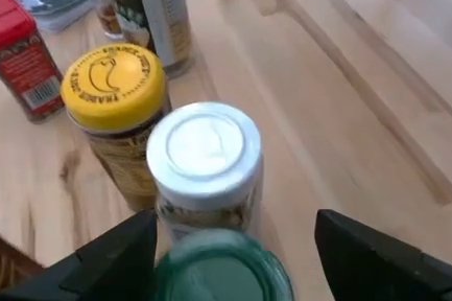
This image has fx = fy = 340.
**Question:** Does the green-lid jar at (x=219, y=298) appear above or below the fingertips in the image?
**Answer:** Below.

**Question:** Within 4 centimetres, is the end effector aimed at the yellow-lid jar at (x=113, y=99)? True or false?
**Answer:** False.

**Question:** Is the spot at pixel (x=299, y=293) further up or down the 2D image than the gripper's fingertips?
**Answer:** Down.

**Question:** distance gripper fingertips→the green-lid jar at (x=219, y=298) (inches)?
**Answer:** 1.2 inches.

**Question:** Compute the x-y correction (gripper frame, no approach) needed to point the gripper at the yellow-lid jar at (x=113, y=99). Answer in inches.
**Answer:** Left: 2.1 inches; up: 1.3 inches.

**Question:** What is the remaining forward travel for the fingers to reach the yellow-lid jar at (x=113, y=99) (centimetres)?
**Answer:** 5.5 centimetres.

